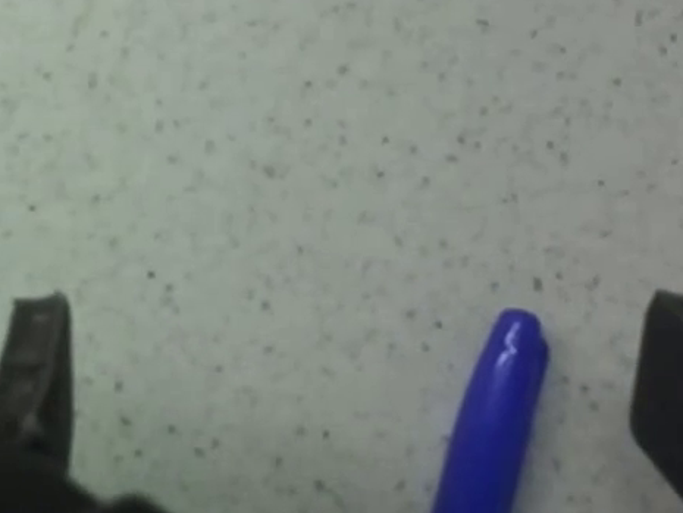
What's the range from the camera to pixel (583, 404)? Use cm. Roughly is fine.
21 cm

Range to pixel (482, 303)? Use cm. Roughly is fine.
21 cm

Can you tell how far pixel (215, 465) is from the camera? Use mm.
206 mm

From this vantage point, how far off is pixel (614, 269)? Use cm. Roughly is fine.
21 cm

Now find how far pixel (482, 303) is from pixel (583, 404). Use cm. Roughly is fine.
3 cm

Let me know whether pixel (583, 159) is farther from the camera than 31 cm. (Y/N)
N

